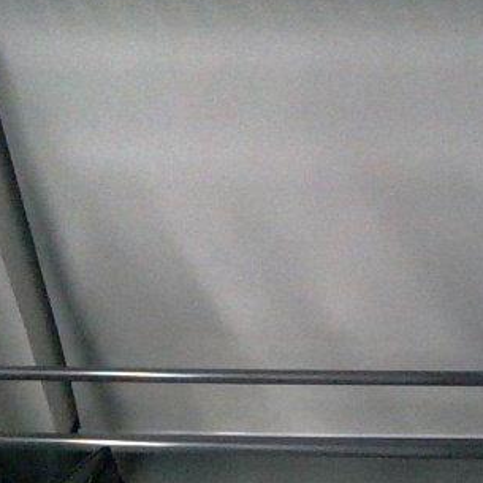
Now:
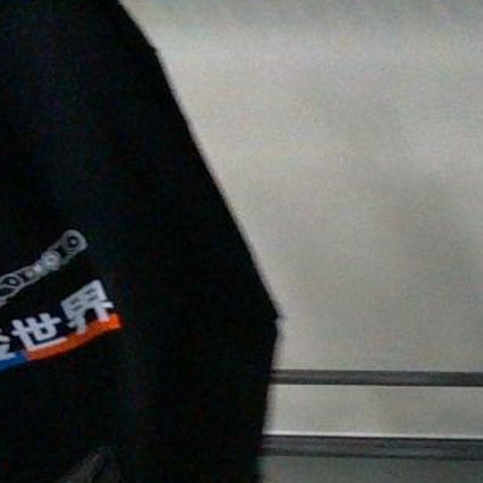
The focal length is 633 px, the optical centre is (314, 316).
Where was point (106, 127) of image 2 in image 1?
moved
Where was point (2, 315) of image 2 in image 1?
moved
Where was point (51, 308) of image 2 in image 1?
moved
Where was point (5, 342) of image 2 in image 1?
moved
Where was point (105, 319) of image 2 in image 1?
moved
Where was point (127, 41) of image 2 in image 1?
moved
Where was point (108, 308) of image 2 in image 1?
moved
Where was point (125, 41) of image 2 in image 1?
moved
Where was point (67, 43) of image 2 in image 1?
moved
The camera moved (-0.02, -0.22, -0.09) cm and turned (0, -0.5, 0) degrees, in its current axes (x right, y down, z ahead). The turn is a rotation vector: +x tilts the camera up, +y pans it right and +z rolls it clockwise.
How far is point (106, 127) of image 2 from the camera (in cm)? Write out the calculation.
Match in image 1: it moved, so can't triangulate
Depth by eye ≈ 31.5 cm
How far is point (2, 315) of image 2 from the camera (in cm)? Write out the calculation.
Match in image 1: it moved, so can't triangulate
Depth by eye ≈ 37.7 cm
